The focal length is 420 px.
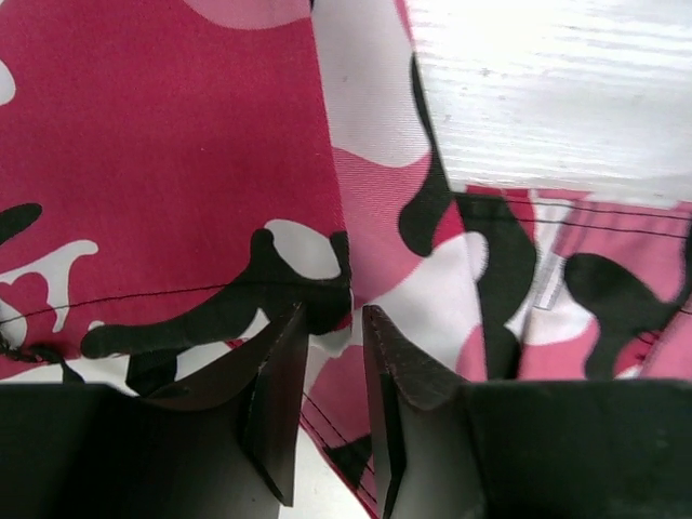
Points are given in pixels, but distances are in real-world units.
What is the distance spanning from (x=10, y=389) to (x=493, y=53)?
156 mm

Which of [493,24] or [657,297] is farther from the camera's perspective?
[657,297]

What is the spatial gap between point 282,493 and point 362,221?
0.304 ft

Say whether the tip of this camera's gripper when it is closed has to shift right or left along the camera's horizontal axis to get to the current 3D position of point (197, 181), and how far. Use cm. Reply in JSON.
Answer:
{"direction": "left", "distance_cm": 4.9}

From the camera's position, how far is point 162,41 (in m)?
0.137

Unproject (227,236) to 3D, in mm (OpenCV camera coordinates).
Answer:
(-46, -11, 159)

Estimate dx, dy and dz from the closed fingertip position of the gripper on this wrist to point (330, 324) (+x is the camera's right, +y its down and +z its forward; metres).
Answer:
(-0.001, 0.007, 0.016)

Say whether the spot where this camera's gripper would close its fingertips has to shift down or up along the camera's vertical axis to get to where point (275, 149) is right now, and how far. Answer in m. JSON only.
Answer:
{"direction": "up", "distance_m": 0.057}

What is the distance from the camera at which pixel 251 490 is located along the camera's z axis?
7.2 cm

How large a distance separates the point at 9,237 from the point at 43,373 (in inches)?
2.21

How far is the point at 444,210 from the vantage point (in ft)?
0.515

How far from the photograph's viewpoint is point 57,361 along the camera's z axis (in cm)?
17.0

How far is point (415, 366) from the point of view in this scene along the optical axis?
0.290 feet

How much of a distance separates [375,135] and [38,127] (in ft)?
0.385

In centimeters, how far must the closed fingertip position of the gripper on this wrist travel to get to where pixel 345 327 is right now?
1.9

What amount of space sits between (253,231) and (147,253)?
42mm

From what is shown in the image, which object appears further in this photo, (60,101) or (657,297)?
(657,297)

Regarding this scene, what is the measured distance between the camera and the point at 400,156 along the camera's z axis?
0.152m

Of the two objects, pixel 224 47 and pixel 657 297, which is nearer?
pixel 224 47

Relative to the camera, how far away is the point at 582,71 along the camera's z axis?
0.143 meters

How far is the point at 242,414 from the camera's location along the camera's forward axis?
0.215ft

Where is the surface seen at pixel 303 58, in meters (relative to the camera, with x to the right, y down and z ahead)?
(-0.015, -0.069, 0.139)

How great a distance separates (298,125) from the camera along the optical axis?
0.481 ft

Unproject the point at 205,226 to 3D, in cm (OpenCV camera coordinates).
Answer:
(-5.3, -1.5, 15.8)

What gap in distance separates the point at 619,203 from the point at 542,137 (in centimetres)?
4.0
